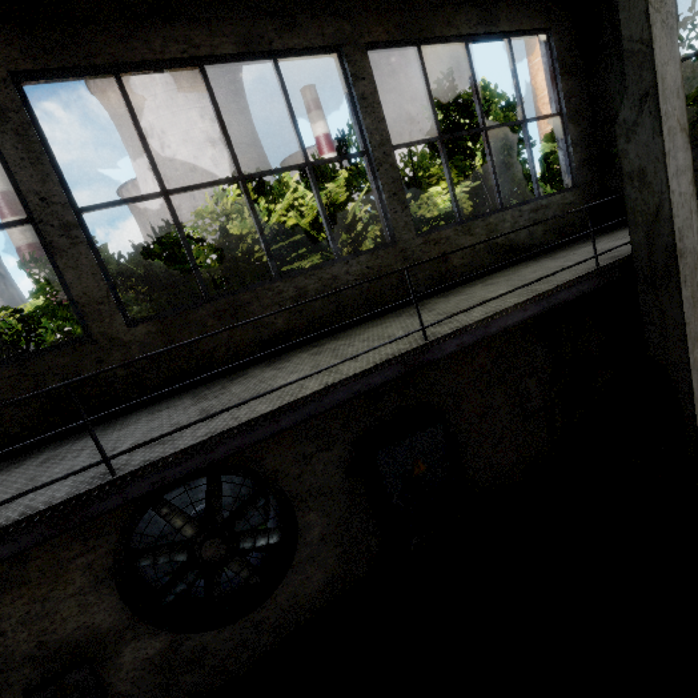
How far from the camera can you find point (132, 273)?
18.7 meters

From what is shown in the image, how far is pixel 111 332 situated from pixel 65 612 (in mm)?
3218

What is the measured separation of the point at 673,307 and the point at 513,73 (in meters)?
5.01

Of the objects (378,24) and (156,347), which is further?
(378,24)

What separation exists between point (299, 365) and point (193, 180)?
238 feet

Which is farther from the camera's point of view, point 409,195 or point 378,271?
point 409,195

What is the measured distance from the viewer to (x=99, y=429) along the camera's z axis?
470cm

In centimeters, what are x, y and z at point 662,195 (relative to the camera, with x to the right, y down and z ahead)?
(322, -157, 427)

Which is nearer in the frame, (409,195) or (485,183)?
(409,195)

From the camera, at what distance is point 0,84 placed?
4589 mm

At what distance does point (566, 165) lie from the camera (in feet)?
25.9

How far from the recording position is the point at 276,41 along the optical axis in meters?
5.62

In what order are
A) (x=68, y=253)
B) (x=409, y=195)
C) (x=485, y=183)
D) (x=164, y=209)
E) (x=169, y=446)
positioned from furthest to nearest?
(x=164, y=209) > (x=485, y=183) > (x=409, y=195) > (x=68, y=253) > (x=169, y=446)

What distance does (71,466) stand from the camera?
3.47m

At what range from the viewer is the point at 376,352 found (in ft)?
13.1

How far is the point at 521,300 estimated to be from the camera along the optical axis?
13.7 feet

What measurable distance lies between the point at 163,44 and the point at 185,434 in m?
4.49

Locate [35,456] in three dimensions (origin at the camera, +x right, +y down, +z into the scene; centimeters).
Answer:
(-310, 108, 439)

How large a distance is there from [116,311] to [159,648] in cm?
417

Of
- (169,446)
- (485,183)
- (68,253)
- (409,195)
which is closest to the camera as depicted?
(169,446)

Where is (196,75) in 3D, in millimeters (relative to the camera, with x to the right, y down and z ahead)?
(-22336, -40430, 68116)

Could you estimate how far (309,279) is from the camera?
5883 millimetres

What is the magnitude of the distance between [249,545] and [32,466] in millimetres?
2784
